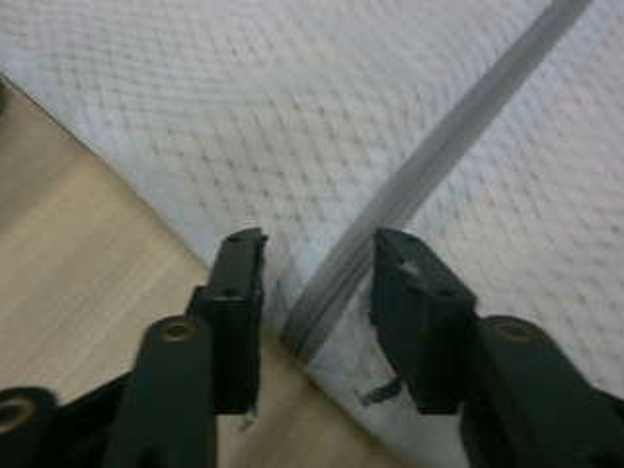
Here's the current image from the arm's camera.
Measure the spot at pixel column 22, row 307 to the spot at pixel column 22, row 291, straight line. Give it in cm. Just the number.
0.5

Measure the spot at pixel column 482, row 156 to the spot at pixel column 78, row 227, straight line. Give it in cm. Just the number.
11.8

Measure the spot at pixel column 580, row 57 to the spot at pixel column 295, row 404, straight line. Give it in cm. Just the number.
15.0

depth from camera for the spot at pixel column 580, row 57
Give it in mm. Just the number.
152

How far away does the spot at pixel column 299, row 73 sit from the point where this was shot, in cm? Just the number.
14.4

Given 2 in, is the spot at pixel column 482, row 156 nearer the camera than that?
Nope

